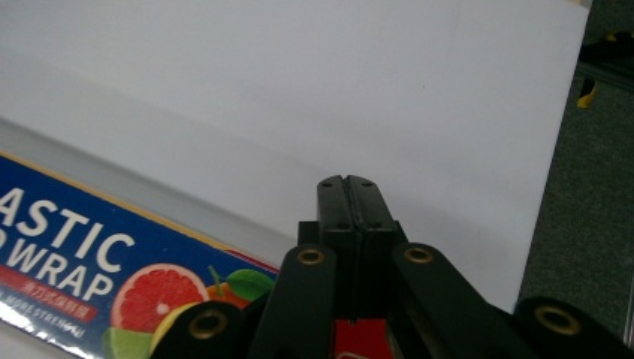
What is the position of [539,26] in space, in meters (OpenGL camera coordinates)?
(0.159, 0.109, -0.230)

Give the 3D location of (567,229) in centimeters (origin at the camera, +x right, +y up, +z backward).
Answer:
(68.6, -13.8, -88.1)

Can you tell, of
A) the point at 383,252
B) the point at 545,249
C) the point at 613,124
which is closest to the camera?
the point at 383,252

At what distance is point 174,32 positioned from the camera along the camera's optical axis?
0.222m

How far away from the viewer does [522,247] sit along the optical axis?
0.175m

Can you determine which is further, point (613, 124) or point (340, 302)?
point (613, 124)

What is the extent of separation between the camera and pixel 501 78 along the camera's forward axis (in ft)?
0.703

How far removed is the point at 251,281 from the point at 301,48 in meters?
0.163

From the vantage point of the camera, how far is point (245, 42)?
0.221m

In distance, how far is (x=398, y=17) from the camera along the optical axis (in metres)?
0.232

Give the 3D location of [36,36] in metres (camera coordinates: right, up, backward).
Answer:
(-0.188, 0.096, -0.217)

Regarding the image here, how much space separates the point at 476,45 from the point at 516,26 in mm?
36

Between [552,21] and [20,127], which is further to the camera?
[552,21]

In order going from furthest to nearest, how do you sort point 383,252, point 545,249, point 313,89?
point 545,249, point 313,89, point 383,252

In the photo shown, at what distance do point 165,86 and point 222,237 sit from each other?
10.6 centimetres

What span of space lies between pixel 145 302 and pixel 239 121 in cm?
11.8

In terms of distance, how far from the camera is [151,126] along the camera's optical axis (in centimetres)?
19.8

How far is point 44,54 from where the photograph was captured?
212 mm

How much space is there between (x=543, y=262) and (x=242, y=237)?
943mm

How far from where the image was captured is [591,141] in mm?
975

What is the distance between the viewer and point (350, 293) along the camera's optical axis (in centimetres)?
7.9

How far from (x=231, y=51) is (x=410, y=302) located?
0.205 metres

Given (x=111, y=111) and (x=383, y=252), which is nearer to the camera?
(x=383, y=252)
